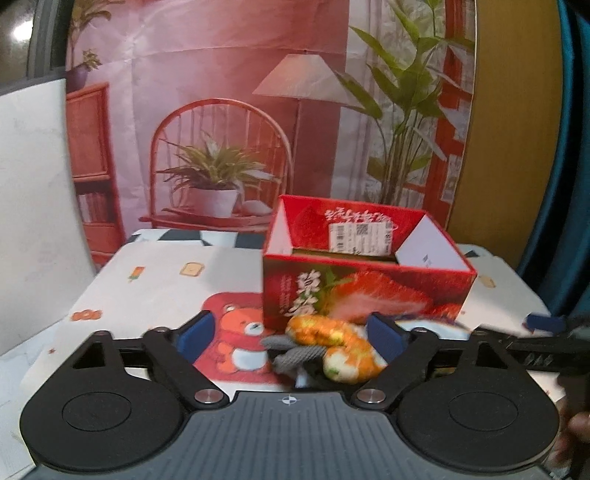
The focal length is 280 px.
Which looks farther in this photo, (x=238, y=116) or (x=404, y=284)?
(x=238, y=116)

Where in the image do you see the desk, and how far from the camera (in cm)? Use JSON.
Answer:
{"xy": [155, 281], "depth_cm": 47.3}

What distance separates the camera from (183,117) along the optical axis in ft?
2.077

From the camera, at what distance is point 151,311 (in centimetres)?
40.3

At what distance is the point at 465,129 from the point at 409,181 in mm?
245

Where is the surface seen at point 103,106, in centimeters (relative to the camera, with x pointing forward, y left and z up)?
(58.8, 54.7, 41.8)

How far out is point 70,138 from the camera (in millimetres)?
622

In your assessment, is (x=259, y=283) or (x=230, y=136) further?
(x=230, y=136)

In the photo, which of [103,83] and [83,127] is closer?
[103,83]

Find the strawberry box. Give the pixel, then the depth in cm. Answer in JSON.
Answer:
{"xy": [365, 292], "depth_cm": 35.0}

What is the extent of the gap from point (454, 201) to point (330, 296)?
629 mm

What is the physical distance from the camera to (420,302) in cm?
35.4

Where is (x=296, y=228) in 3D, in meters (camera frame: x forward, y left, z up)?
(0.556, -0.013, 0.041)

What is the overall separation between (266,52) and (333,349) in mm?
661

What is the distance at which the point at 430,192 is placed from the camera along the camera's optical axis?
730mm

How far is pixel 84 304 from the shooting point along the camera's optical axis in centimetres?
38.7

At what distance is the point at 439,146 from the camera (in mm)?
659

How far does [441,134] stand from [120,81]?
3.018 ft

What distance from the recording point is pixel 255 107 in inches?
24.73
